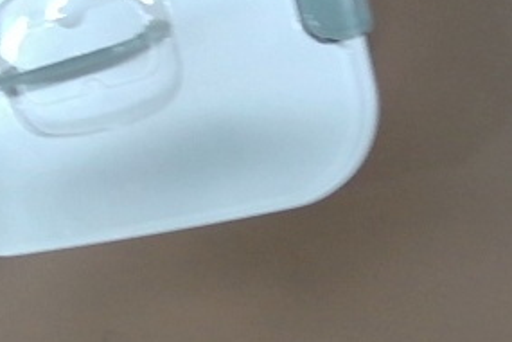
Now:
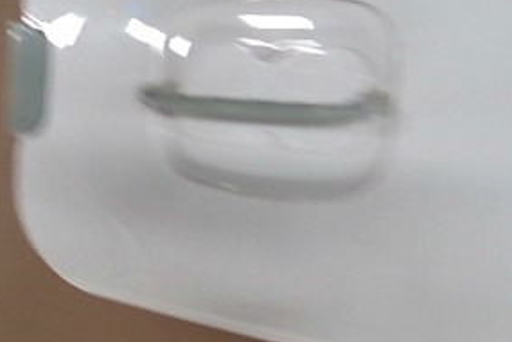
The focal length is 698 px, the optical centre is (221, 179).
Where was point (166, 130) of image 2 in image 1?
[18, 106]
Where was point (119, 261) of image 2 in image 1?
[22, 222]
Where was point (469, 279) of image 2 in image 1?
[265, 131]
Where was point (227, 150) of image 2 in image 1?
[68, 104]
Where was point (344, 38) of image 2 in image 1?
out of view
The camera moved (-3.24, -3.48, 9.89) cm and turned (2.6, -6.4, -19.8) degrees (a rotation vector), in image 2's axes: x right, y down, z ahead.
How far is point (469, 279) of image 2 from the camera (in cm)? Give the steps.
Same point in image 1: (265, 131)
Lens distortion: small
With the camera's turn undone = (265, 131) rotated by (-2.6, 6.4, 19.8) degrees = (351, 193)
Shift in x = 351 - 469 = -118 px
Pixels from centre = 351 - 221 = 130 px
Depth = (focal length * move right - pixels from centre * move ahead) / shift = (698 * (-3.24) - 130 * 9.89) / (-118) = (-2261.52 - 1285.7) / (-118) = -3547.22 / (-118) = 30.1 cm
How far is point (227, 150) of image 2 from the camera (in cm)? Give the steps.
Same point in image 1: (68, 104)
Lens distortion: small
With the camera's turn undone = (68, 104) rotated by (-2.6, 6.4, 19.8) degrees = (175, 103)
Shift in x = 175 - 227 = -52 px
Pixels from centre = 175 - 221 = -46 px
Depth = (focal length * move right - pixels from centre * move ahead) / shift = (698 * (-3.24) - (-46) * 9.89) / (-52) = (-2261.52 - (-454.94)) / (-52) = -1806.58 / (-52) = 34.7 cm
